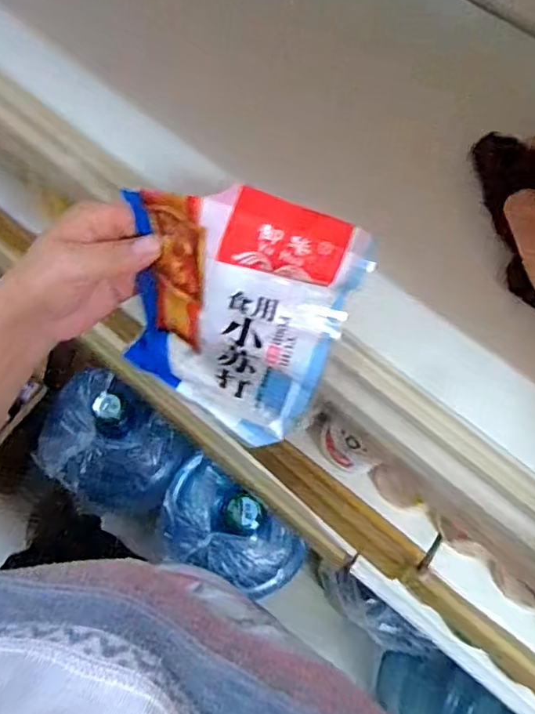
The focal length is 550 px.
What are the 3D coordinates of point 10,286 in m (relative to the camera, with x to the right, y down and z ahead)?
(-0.155, -0.043, 0.320)

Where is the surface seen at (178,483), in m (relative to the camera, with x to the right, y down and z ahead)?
(-0.161, 0.222, 1.001)

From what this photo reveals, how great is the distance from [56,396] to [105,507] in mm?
218

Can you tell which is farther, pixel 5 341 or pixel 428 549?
pixel 428 549

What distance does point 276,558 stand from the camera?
937 mm

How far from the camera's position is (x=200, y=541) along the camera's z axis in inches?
37.15

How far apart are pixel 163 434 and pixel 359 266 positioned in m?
0.774

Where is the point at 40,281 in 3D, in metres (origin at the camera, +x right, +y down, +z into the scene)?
(-0.136, -0.045, 0.318)

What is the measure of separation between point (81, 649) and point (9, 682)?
1.12 inches

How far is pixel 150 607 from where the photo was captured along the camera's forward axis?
0.274 meters

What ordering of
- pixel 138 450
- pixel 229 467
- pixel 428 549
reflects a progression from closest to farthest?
pixel 428 549
pixel 229 467
pixel 138 450

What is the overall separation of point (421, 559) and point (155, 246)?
42.0 centimetres

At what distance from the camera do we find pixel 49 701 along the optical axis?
209 millimetres

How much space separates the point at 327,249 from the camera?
271 mm

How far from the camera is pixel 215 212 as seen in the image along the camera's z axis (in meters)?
0.267

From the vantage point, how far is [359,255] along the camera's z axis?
0.894 ft

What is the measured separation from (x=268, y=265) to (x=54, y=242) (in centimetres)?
13.3

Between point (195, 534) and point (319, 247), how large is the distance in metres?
0.775

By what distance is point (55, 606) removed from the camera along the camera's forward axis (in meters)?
0.256

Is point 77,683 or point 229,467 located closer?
point 77,683

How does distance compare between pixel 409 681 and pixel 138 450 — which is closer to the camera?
pixel 138 450

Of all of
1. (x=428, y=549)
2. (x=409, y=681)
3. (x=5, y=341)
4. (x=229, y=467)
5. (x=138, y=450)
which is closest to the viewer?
(x=5, y=341)

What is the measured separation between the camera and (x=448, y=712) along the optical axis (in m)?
0.958
